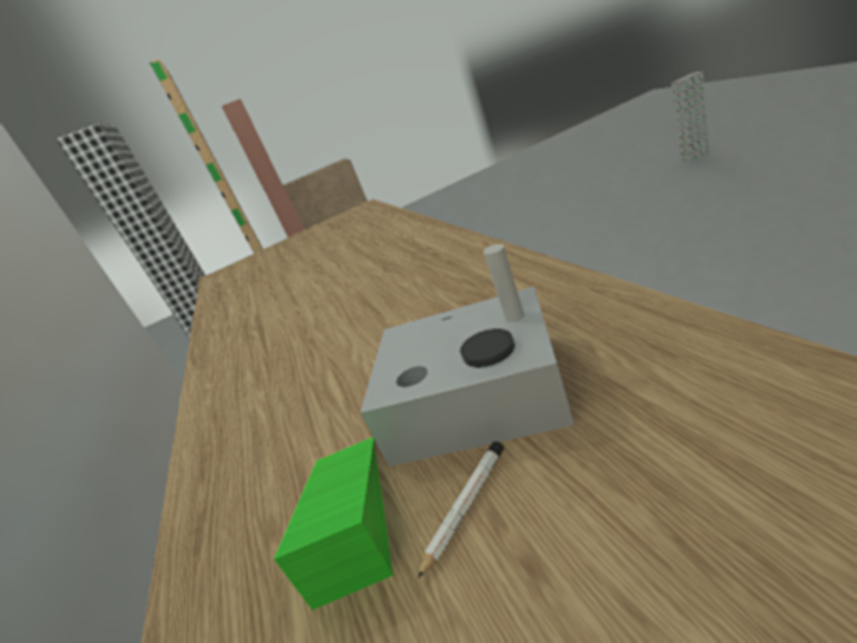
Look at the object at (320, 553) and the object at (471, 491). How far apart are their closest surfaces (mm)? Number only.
21
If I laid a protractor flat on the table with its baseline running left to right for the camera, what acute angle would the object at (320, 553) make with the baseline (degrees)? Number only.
79
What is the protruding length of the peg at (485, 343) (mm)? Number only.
8
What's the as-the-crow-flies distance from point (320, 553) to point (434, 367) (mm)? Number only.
169
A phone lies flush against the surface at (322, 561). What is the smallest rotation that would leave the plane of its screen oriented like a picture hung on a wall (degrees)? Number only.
0
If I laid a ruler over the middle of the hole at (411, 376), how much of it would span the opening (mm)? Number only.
29
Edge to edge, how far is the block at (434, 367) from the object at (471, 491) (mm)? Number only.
7
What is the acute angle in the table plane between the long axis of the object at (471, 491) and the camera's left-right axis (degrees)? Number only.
56
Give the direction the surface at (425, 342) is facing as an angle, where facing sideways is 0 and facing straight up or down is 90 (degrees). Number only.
90
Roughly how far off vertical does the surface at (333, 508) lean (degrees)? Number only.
71
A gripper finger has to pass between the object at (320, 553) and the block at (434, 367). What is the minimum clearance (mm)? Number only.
10
